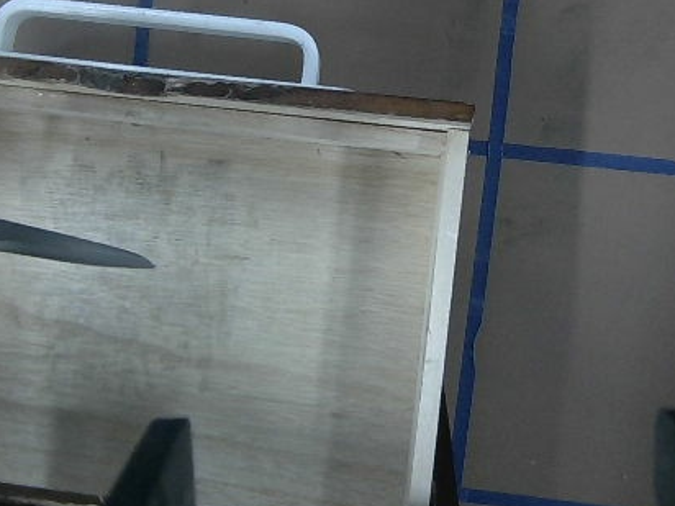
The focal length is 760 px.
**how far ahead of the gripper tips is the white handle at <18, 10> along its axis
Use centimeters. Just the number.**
23.7

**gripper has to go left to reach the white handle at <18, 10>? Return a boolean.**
true

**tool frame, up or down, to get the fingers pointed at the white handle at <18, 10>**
up

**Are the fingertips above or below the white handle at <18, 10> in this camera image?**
below

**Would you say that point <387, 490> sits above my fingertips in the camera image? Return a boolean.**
false

